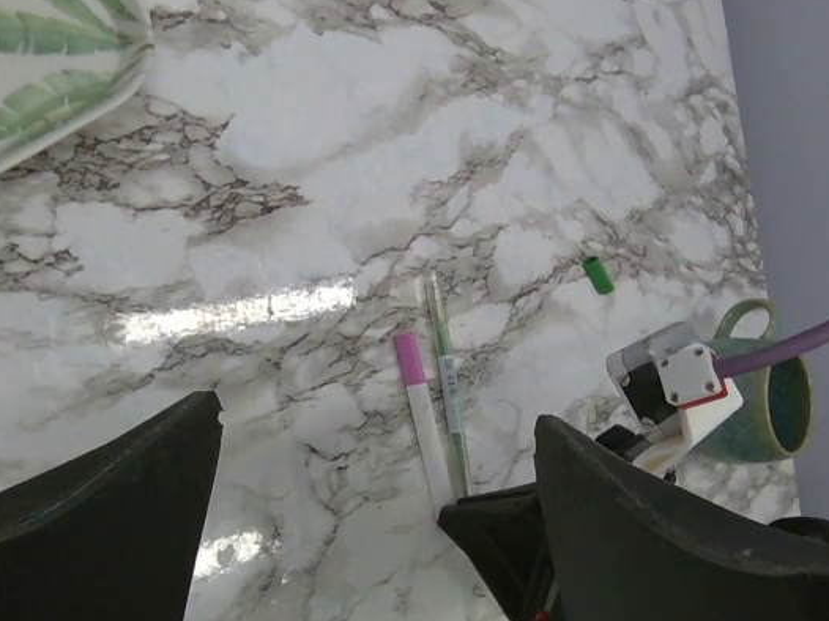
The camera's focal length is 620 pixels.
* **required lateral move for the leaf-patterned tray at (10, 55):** Left
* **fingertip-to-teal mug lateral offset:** 11.4 in right
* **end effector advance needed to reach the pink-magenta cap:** 6.2 in
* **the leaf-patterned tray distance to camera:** 10.0 in
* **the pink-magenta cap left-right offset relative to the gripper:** 0.4 in right
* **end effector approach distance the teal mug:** 6.9 in
